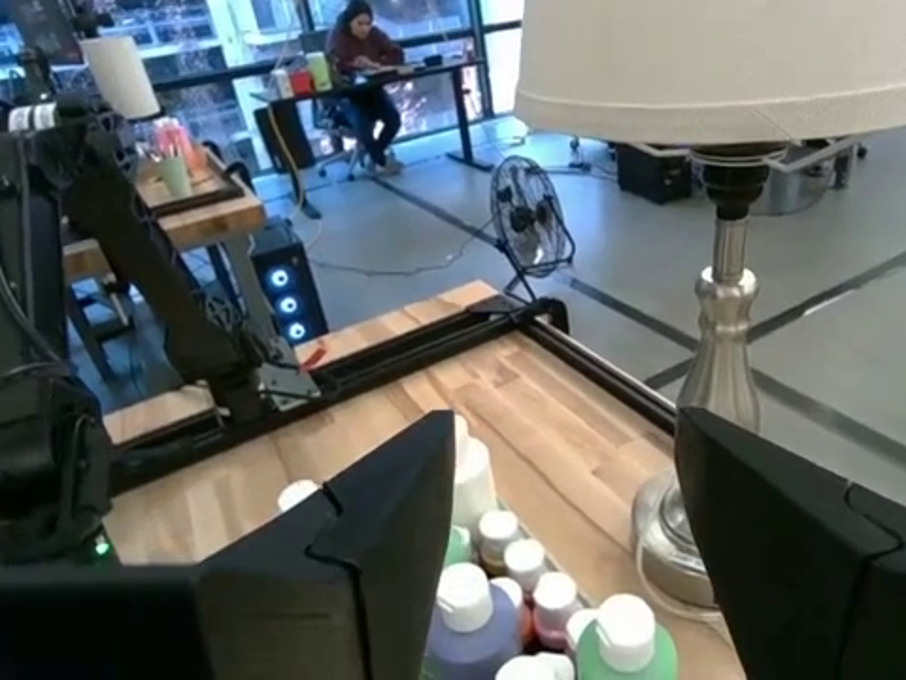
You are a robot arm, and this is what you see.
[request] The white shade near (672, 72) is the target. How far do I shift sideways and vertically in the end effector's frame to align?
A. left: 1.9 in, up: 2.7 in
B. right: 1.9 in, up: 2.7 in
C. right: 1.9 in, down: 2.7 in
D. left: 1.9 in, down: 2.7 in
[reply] B
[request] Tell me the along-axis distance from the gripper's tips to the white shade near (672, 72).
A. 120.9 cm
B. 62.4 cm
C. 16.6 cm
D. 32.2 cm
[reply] C
